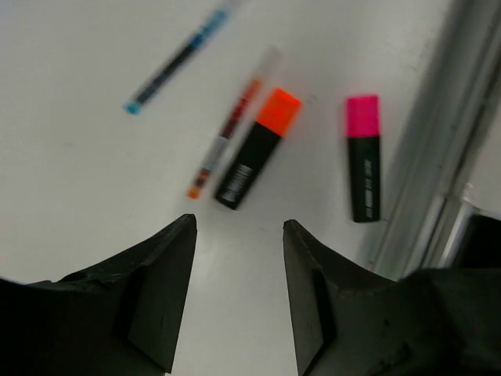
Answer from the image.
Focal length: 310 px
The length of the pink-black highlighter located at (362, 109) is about 10 centimetres.
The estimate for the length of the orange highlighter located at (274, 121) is 10 centimetres.
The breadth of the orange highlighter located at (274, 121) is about 2 centimetres.
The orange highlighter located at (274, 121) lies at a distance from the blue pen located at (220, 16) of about 10 centimetres.
